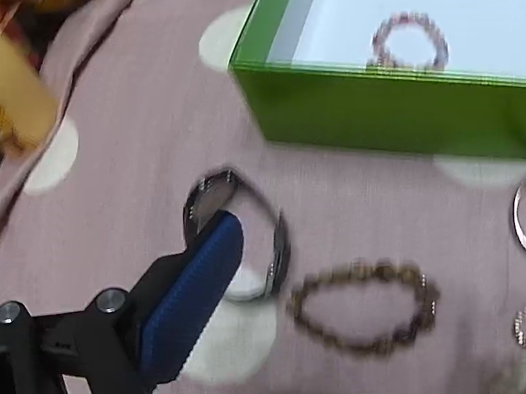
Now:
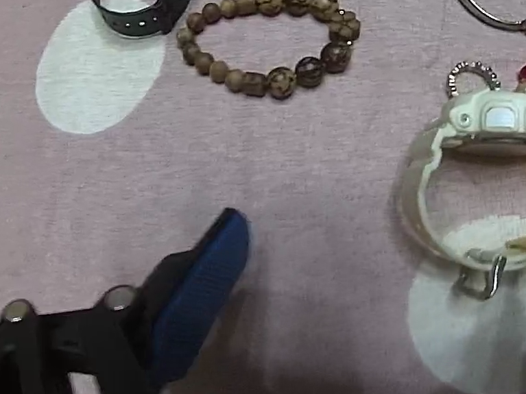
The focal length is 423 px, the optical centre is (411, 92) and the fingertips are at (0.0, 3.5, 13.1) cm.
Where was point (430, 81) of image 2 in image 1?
[500, 328]
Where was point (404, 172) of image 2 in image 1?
out of view
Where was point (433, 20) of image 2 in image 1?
[498, 271]
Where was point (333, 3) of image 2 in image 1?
[416, 276]
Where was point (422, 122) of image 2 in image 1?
[497, 364]
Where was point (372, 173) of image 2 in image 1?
out of view
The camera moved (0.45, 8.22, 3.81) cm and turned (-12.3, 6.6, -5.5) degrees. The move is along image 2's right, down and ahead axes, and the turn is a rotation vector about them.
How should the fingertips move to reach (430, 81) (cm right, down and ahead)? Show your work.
Match in image 1: (500, 328)
Lens distortion: too large to triangulate
Depth ≈ 17.1 cm
Right of the camera = (x - centre x) × depth / focal length = (430 - 411) × 17.1 / 423 = 0.8 cm
Down from the camera = (y - centre y) × depth / focal length = (81 - 92) × 17.1 / 423 = -0.4 cm
From the fingertips = (right, down, depth) - fingertips = (0.8, -0.4, 17.1) - (0.0, 3.5, 13.1) = (0.8, -3.9, 4.0) cm
If I closed now, would that point be between the fingertips? no
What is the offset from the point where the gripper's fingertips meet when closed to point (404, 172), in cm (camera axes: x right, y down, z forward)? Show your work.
Match in image 1: out of view, so can't triangulate
Depth ≈ 13.5 cm
Right of the camera = (x - centre x) × depth / focal length = (404 - 411) × 13.5 / 423 = -0.2 cm
Down from the camera = (y - centre y) × depth / focal length = (172 - 92) × 13.5 / 423 = 2.6 cm
From the fingertips = (right, down, depth) - fingertips = (-0.2, 2.6, 13.5) - (0.0, 3.5, 13.1) = (-0.2, -0.9, 0.4) cm
If I closed now, would that point be between the fingertips? maybe
